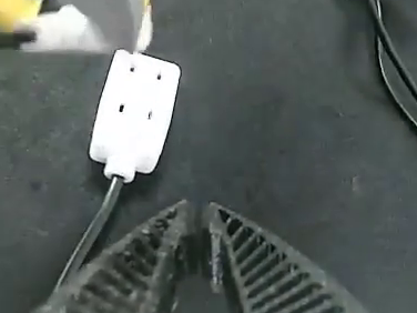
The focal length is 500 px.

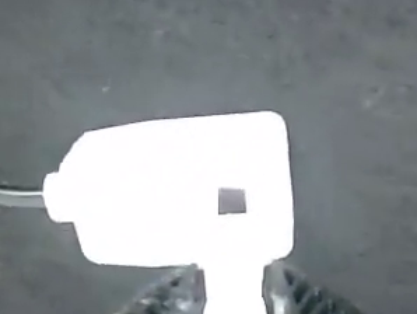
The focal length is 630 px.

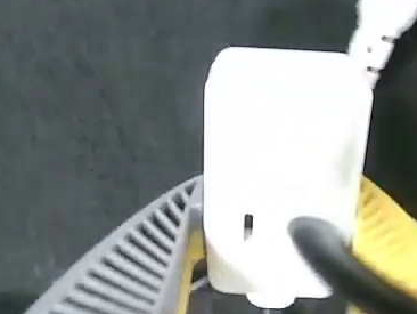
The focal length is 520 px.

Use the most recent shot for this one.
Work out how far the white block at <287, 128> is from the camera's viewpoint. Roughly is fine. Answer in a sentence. The camera sees the white block at <287, 128> at a depth of 9 centimeters.
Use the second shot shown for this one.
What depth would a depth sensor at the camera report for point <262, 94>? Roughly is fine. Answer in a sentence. Point <262, 94> has a depth from the camera of 15 centimeters.
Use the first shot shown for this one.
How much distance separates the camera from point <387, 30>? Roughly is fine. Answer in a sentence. Along the camera's viewing axis, point <387, 30> is 30 centimeters out.
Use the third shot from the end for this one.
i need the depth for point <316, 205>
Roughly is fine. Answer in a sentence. Point <316, 205> lies at roughly 23 centimeters from the camera.
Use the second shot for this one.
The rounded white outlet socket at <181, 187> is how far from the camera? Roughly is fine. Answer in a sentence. The distance between the camera and the rounded white outlet socket at <181, 187> comes out to 14 centimeters.
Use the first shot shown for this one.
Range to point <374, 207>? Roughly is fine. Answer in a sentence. From where the picture was taken, point <374, 207> is about 24 centimeters away.
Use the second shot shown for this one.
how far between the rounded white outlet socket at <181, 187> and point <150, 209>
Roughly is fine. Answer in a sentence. Measured point to point, the rounded white outlet socket at <181, 187> and point <150, 209> are 1 centimeter apart.
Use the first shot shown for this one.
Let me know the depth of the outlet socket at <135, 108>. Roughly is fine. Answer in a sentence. Seen from the camera, the outlet socket at <135, 108> lies at a depth of 21 centimeters.
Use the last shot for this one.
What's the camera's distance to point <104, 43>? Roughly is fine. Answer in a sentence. Point <104, 43> has a depth from the camera of 12 centimeters.
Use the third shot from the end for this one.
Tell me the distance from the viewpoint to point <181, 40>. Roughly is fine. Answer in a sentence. The picture puts point <181, 40> at a depth of 25 centimeters.
